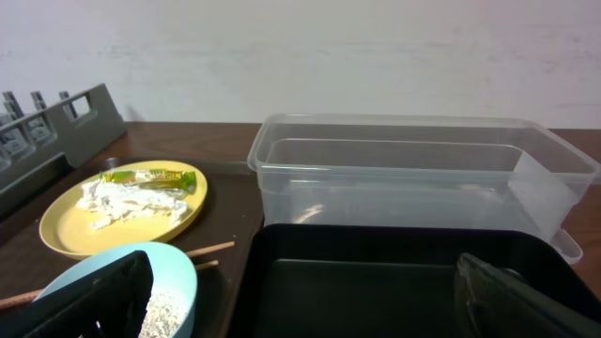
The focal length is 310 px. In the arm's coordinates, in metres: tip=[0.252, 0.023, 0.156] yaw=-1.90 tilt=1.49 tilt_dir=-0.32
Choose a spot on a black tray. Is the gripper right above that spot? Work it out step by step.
Black tray: at (341, 281)
Spot straight below the gripper: below the image
Offset right in the image ~ 0.030 m
Offset up in the image ~ 0.134 m
Image right, in the arm's axes = (cos(yaw), sin(yaw)) = (cos(-1.90), sin(-1.90)) = (-0.323, -0.946)
Image up, in the arm's axes = (-sin(yaw), cos(yaw)) = (0.946, -0.323)
Move = offset right * image right + offset up * image up = 0.030 * (-0.323, -0.946) + 0.134 * (0.946, -0.323) = (0.117, -0.072) m
New position = tip + move = (0.252, 0.023) + (0.117, -0.072) = (0.369, -0.049) m
Distance to move = sqrt(0.117**2 + (-0.072)**2) = 0.137 m
Lined up (within 0.02 m)? 0.137 >= 0.02, so no
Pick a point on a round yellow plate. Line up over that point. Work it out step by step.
Round yellow plate: at (69, 238)
Spot straight below the gripper: below the image
Offset right in the image ~ -0.268 m
Offset up in the image ~ 0.190 m
Image right, in the arm's axes = (cos(yaw), sin(yaw)) = (cos(-1.90), sin(-1.90)) = (-0.323, -0.946)
Image up, in the arm's axes = (-sin(yaw), cos(yaw)) = (0.946, -0.323)
Move = offset right * image right + offset up * image up = -0.268 * (-0.323, -0.946) + 0.190 * (0.946, -0.323) = (0.266, 0.192) m
New position = tip + move = (0.252, 0.023) + (0.266, 0.192) = (0.518, 0.215) m
Distance to move = sqrt(0.266**2 + 0.192**2) = 0.328 m
Already lined up (within 0.02 m)? 0.328 >= 0.02, so no
